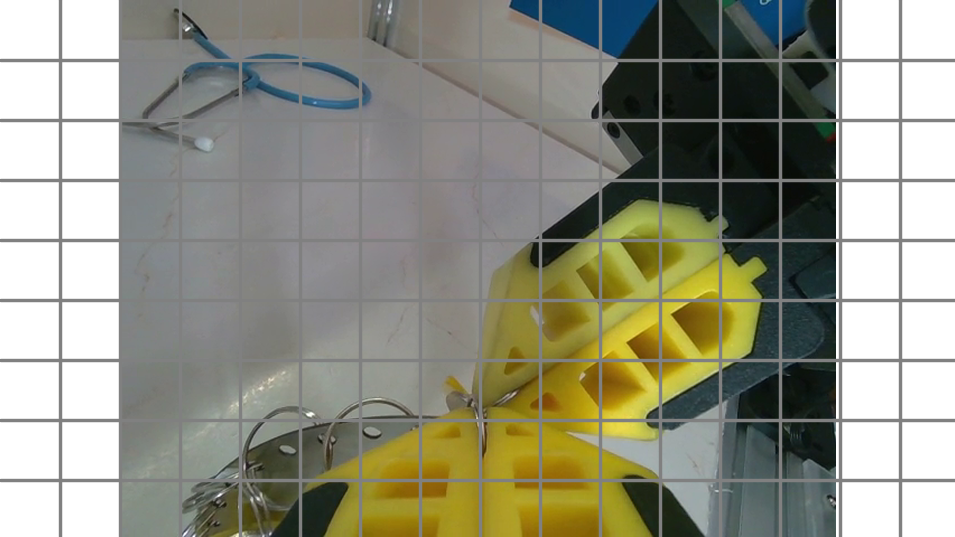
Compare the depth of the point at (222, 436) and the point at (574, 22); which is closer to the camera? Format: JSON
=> {"estimate": "point at (222, 436)"}
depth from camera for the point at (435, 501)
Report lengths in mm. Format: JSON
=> {"estimate_mm": 60}
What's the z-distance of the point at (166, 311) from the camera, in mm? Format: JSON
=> {"estimate_mm": 250}
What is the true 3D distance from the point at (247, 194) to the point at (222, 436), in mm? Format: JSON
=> {"estimate_mm": 209}
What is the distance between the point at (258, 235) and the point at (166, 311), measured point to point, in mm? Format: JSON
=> {"estimate_mm": 87}
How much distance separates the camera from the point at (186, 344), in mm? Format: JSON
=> {"estimate_mm": 239}
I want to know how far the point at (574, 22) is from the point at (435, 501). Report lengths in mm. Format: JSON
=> {"estimate_mm": 738}
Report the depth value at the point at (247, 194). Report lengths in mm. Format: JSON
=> {"estimate_mm": 351}
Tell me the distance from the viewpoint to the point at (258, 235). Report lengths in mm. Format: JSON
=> {"estimate_mm": 320}
